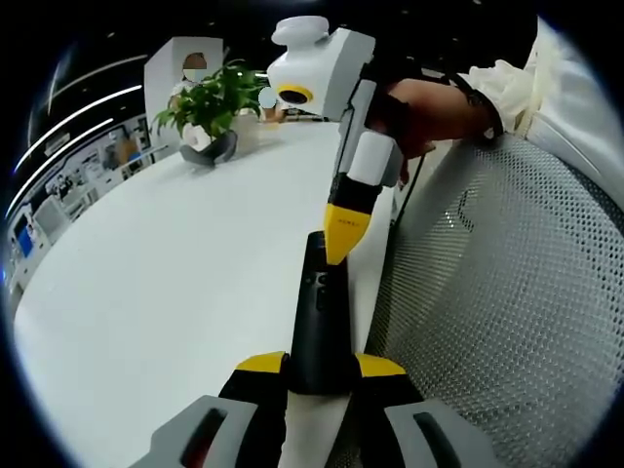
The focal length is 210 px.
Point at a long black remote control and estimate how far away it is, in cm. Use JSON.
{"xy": [322, 355], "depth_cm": 10.4}
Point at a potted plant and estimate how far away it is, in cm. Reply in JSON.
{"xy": [211, 106], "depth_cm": 41.7}
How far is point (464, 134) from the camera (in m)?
0.131
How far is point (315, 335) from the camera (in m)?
0.120
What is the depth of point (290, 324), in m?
0.145
